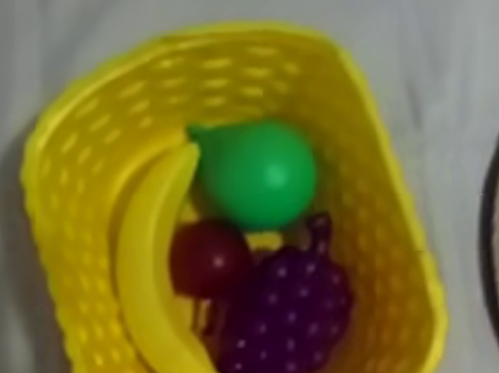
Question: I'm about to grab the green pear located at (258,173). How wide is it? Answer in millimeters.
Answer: Close to 72mm.

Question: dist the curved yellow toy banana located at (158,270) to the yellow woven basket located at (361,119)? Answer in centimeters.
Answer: Around 15.1cm, point to point.

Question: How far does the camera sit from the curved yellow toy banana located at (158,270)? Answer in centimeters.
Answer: It's roughly 41.4cm from the lens.

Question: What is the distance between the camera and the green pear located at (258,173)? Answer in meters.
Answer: Approximately 0.398m.

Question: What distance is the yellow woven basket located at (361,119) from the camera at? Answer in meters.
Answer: Roughly 0.353m.

